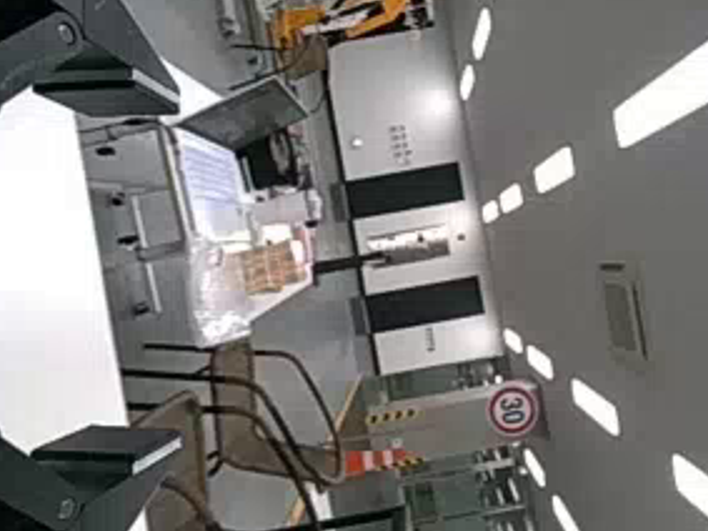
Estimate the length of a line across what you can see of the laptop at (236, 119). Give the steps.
True span: about 22.7 cm
Edges: (203, 136), (293, 93)
Span in pixels = sqrt((293 - 203)^2 + (136 - 93)^2) = 100 px
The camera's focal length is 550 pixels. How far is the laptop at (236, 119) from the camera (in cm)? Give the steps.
Distance = focal length * true span / span in pixels = 550 * 22.7 / 100 = 124.8 cm
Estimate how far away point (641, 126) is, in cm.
336.2
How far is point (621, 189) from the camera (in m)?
3.928
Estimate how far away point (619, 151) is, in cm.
384.5
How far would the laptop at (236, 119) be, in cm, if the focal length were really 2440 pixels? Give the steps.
Distance = focal length * true span / span in pixels = 2440 * 22.7 / 100 = 553.9 cm
